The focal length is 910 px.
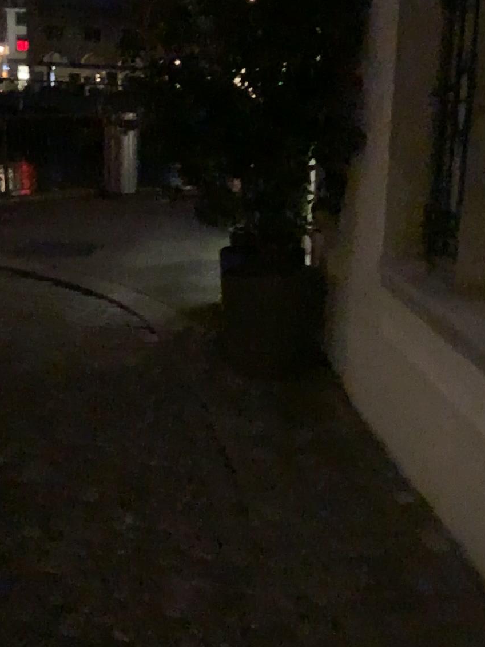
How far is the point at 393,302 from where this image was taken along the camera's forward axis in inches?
143

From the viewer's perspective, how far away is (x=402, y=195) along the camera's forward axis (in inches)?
152

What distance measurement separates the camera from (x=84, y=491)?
10.7 feet

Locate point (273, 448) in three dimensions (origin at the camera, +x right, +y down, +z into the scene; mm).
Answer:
(129, 515, 3762)

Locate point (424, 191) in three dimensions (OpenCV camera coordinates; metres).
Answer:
(0.74, -0.54, 3.68)

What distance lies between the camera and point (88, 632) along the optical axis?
237 cm

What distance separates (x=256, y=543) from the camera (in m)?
2.92

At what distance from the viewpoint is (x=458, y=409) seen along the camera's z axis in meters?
2.86

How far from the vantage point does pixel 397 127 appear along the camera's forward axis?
3.91 metres

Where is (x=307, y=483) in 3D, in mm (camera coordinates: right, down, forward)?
(245, 596, 3413)

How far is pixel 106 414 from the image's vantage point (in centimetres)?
412

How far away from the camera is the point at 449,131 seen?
3436 mm
